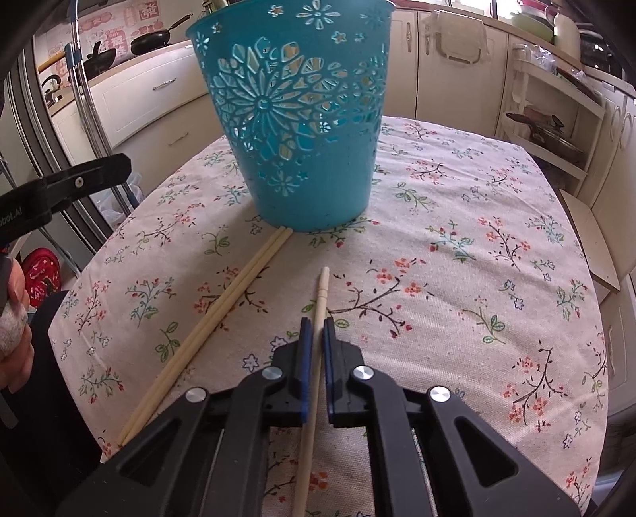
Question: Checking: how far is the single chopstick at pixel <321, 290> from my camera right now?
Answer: About 14.6 centimeters.

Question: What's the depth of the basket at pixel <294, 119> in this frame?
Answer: About 10.9 centimeters.

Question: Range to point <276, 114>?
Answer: About 10.7 centimeters.

